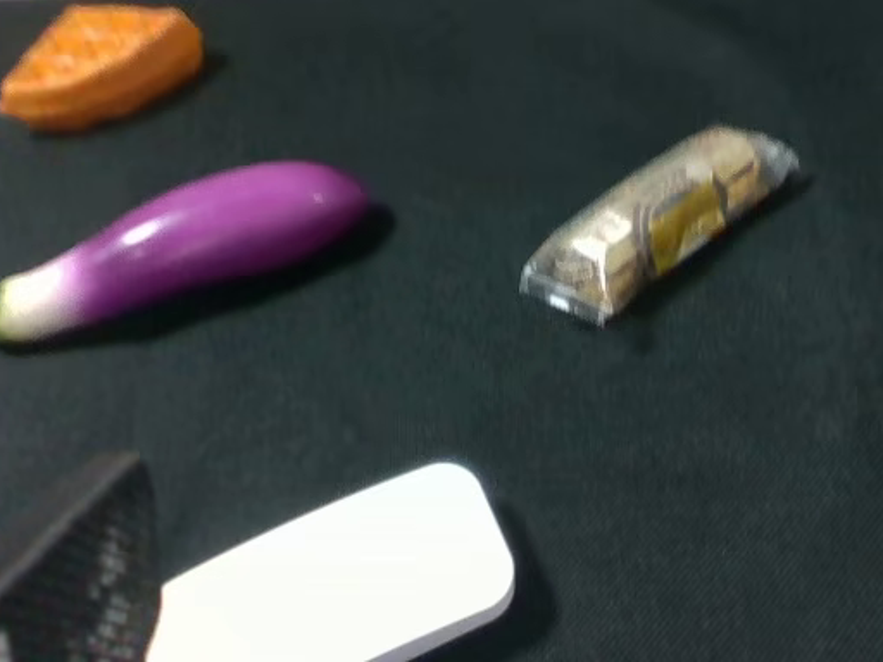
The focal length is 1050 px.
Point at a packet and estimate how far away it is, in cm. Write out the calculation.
Location: (685, 197)
Opposite edges: (547, 303), (762, 135)
Size in pixels = sqrt((762 - 547)^2 + (303 - 135)^2) = 273 px
Actual size: about 12.6 cm
Depth = focal length * actual size / size in pixels = 1050 * 12.6 / 273 = 48.5 cm
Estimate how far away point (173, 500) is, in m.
0.427
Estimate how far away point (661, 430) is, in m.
0.421
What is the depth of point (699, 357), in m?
0.441
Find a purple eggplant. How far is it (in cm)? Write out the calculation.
Location: (247, 221)
Opposite edges: (152, 202), (179, 292)
Size in pixels = sqrt((179 - 152)^2 + (292 - 202)^2) = 94 px
Actual size: about 4.4 cm
Depth = focal length * actual size / size in pixels = 1050 * 4.4 / 94 = 49.1 cm
